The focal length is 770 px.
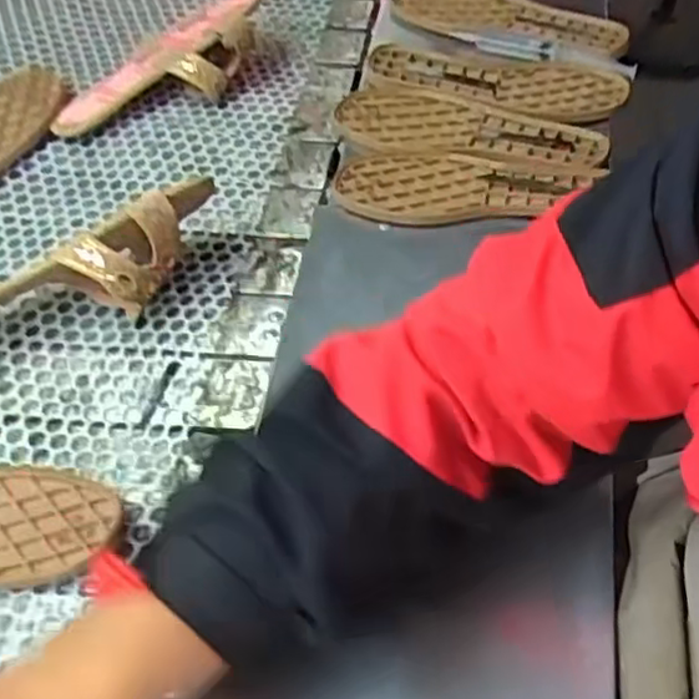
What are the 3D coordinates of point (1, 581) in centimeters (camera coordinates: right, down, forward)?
(-20.8, 14.8, 51.7)

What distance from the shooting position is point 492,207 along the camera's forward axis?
66.2 cm

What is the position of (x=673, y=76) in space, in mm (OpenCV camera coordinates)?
(764, -628, 1820)

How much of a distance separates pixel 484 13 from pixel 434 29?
0.056 meters

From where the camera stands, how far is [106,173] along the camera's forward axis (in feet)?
2.571

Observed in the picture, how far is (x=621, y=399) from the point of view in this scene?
33.1cm

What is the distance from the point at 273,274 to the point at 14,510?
0.864 feet

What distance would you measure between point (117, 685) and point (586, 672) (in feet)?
0.811

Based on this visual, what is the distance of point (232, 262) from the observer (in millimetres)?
690

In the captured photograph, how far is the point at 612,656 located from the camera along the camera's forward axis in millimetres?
414

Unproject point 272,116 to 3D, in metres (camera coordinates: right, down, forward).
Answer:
(-0.061, -0.213, 0.819)

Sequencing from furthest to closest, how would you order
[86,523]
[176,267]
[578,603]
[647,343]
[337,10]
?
1. [337,10]
2. [176,267]
3. [86,523]
4. [578,603]
5. [647,343]

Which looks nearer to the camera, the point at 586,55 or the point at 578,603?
the point at 578,603

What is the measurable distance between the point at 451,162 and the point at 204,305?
9.45 inches

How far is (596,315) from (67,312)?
18.59 inches

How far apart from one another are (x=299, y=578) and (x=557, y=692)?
0.567 ft

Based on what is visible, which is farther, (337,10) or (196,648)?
(337,10)

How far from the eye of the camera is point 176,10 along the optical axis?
956 millimetres

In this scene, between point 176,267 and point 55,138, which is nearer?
point 176,267

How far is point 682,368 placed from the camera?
312mm

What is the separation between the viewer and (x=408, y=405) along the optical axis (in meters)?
0.386

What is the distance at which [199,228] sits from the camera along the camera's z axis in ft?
2.357

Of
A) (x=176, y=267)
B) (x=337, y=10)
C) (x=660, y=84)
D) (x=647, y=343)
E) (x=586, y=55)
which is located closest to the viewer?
(x=647, y=343)
